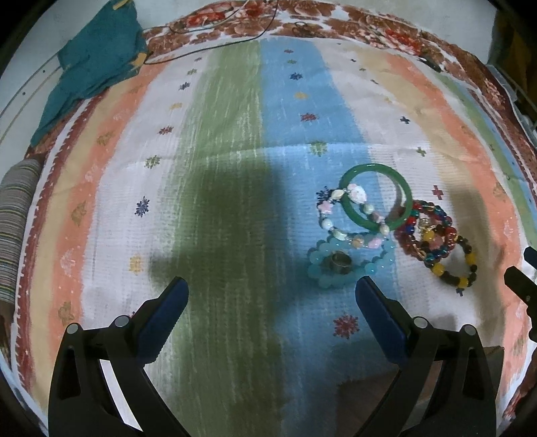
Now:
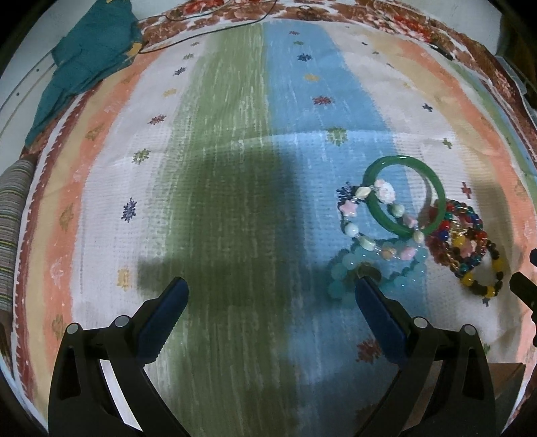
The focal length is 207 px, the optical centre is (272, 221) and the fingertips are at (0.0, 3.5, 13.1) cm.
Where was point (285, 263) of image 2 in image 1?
[272, 250]
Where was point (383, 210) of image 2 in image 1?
[354, 208]
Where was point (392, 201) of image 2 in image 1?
[363, 201]
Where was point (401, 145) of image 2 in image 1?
[376, 154]
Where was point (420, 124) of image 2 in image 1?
[396, 136]
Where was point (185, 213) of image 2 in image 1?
[191, 210]
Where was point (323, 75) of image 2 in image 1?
[311, 93]
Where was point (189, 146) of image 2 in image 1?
[194, 155]
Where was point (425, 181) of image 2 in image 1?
[396, 184]
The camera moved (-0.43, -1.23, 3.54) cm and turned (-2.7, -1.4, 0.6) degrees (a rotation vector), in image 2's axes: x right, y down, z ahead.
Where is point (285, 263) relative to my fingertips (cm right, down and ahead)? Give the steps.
Same point in image 1: (272, 250)
Lens distortion: small
Corrected for the turn = (272, 250) rotated by (2.7, 1.4, -0.6) degrees = (277, 240)
Parallax in y = 240 - 263 = -23 px
Pixels from centre = 240 - 221 = 19 px
Depth = (focal length * move down - pixels from centre * move ahead) / parallax = (207 * (-1.23) - 19 * 3.54) / (-23) = (-254.61 - 67.26) / (-23) = -321.87 / (-23) = 14.0 cm
Right of the camera = (x - centre x) * depth / focal length = (285 - 272) * 14.0 / 207 = 0.9 cm
Down from the camera = (y - centre y) * depth / focal length = (263 - 221) * 14.0 / 207 = 2.8 cm
From the fingertips = (right, down, depth) - fingertips = (0.9, 2.8, 14.0) - (0.0, 3.5, 13.1) = (0.9, -0.7, 0.9) cm
If I closed now, would that point be between the fingertips? maybe
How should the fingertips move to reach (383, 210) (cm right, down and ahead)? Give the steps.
Same point in image 1: (354, 208)
Lens distortion: too large to triangulate
Depth by eye: about 14.4 cm
Right of the camera: about 8.6 cm
Down from the camera: about -0.9 cm
From the fingertips = (right, down, depth) - fingertips = (8.6, -0.9, 14.4) - (0.0, 3.5, 13.1) = (8.6, -4.4, 1.3) cm
If I closed now, would that point be between the fingertips? no
